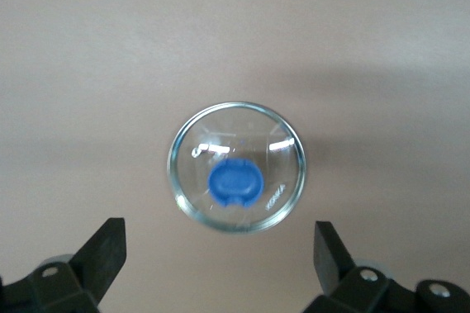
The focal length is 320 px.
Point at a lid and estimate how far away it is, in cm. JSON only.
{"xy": [236, 162], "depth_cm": 35.6}
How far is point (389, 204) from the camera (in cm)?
40.6
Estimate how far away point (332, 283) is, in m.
0.118
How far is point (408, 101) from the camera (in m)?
0.385
